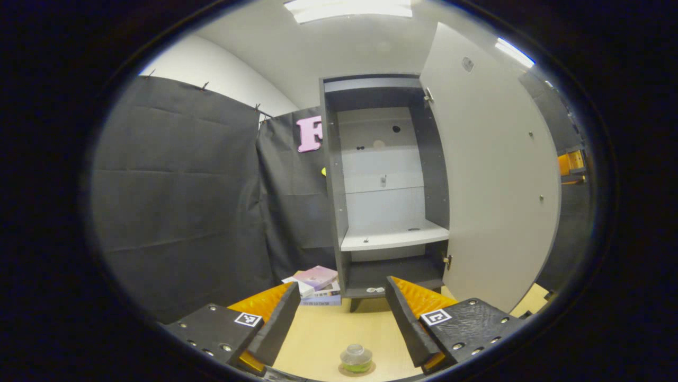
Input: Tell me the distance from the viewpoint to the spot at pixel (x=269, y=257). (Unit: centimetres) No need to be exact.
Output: 38 centimetres.
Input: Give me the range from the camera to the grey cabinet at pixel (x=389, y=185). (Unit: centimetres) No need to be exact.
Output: 25 centimetres.
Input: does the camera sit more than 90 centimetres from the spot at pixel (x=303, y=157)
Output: No.
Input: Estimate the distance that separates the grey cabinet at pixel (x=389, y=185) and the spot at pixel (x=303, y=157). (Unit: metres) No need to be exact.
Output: 0.25 metres.
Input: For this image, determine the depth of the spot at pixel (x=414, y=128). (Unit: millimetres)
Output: 240 millimetres.
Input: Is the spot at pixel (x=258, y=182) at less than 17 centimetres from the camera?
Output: No.
